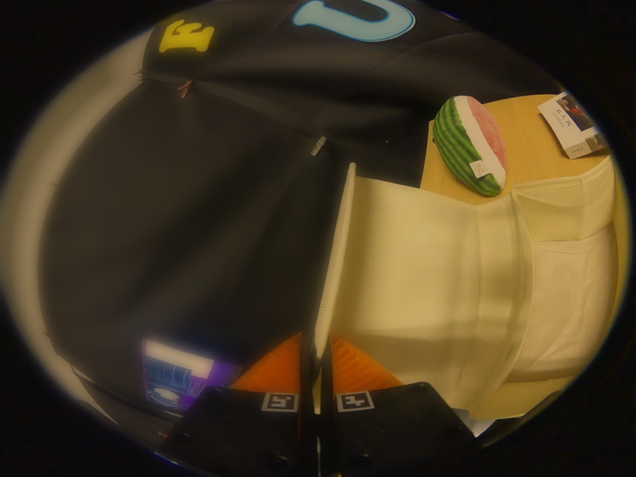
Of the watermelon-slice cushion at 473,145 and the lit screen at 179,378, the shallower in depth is the watermelon-slice cushion.
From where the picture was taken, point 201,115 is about 25.6 in away.
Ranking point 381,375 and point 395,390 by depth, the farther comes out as point 381,375.
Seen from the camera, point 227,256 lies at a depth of 26.1 in.
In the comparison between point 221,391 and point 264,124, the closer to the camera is point 221,391.
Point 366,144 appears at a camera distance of 30.8 in.
